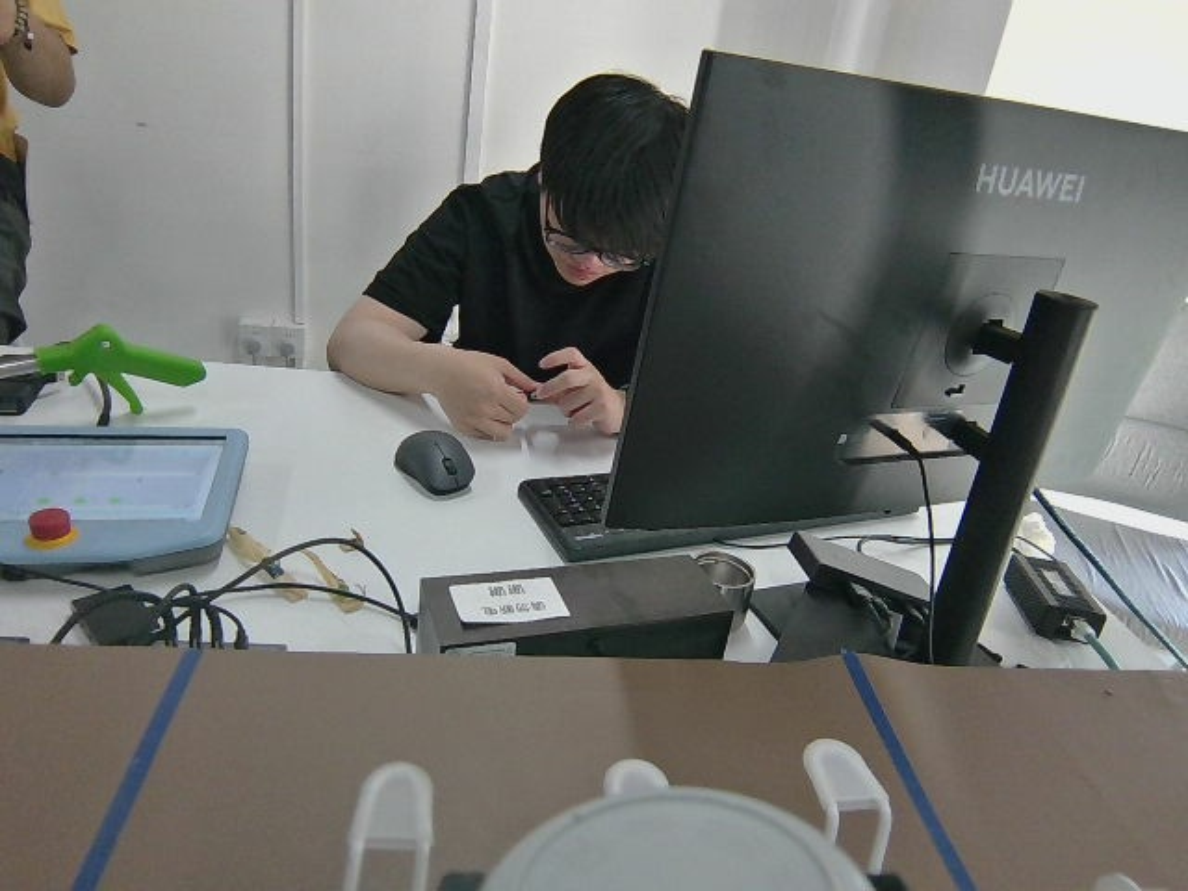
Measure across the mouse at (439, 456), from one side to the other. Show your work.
Actual size ≈ 6.4 cm
Edges: (419, 483), (455, 438)
Size in the image = √((455 - 419)² + (483 - 438)²) = 58 px
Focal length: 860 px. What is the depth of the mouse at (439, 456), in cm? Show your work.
Distance = focal length · actual size / size in the image = 860 · 6.4 / 58 = 94.9 cm
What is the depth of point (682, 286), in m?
0.525
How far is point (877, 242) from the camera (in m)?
0.560
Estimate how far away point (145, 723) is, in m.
0.437
